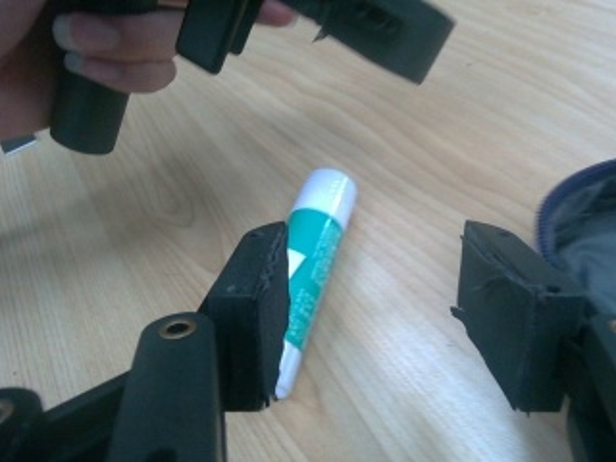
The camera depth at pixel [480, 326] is 8.6 cm.
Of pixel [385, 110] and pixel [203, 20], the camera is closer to pixel [203, 20].
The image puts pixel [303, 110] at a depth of 26.8 cm.
